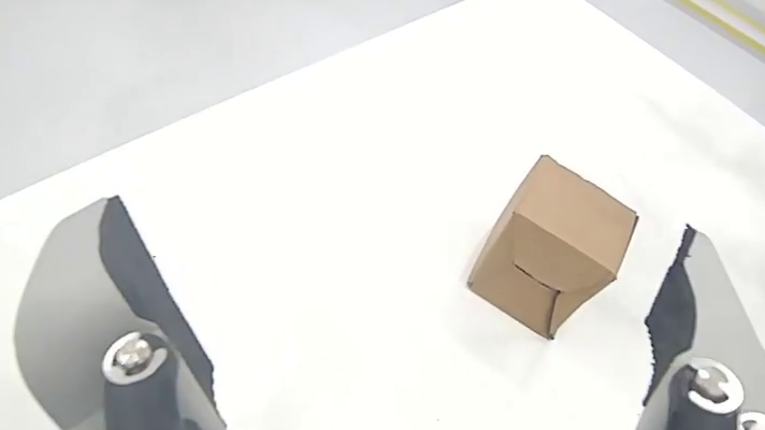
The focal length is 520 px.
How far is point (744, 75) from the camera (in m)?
2.443
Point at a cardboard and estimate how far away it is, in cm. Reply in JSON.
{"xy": [554, 249], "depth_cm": 33.2}
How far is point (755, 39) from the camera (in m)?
2.749
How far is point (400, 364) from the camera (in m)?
0.326
